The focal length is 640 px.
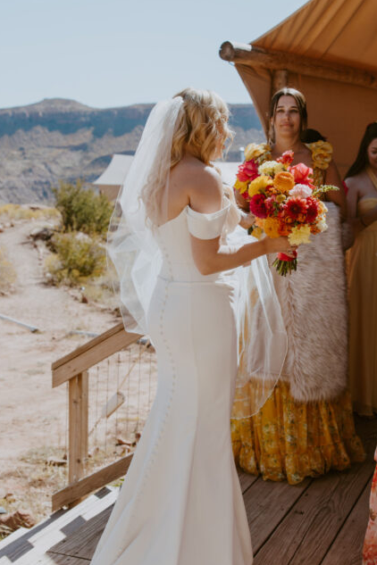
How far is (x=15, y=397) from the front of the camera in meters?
9.17

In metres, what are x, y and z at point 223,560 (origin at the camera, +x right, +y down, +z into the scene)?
(0.14, 1.09, 2.44)

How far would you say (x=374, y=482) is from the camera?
2673 mm

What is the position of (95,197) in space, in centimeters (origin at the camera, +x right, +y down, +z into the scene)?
(-314, -286, 2187)

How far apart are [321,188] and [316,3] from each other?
1810 mm

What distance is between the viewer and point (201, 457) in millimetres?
2464

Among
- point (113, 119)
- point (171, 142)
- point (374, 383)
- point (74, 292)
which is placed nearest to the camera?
point (171, 142)

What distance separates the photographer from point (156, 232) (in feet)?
8.09

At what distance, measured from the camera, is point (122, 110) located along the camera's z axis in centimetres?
7381

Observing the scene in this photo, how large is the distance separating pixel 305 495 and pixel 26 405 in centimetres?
611

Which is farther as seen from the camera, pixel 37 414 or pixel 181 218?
pixel 37 414

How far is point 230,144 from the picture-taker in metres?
2.48

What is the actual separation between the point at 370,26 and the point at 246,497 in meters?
3.08

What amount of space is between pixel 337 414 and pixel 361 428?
0.70 m

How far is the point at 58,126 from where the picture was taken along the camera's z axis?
71.7m

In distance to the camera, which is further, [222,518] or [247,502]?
[247,502]

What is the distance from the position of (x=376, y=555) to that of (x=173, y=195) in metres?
1.80

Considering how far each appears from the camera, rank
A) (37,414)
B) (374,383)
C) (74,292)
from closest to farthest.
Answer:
1. (374,383)
2. (37,414)
3. (74,292)

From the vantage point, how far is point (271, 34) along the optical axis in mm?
4129

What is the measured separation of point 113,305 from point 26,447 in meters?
7.09

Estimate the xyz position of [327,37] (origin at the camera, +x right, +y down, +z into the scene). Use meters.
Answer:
(0.92, -1.62, 4.24)

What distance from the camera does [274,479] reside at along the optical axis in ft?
12.1

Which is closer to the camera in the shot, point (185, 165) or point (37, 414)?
point (185, 165)
